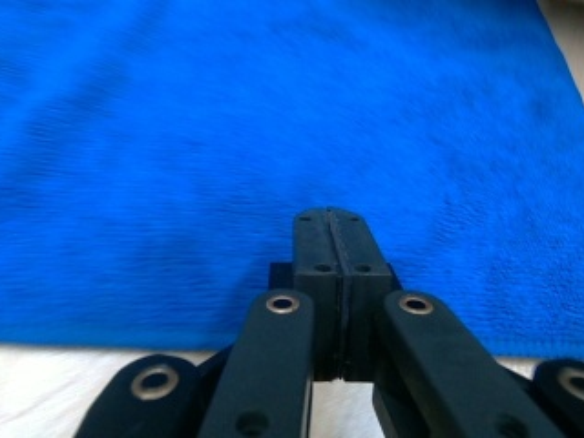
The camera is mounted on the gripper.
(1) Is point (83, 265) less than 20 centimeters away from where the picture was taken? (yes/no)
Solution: Yes.
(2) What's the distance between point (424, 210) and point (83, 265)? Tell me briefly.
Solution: The straight-line distance between point (424, 210) and point (83, 265) is 11.7 centimeters.
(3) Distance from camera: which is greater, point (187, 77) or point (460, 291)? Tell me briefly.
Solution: Ranking point (187, 77) and point (460, 291) by depth, the farther comes out as point (187, 77).
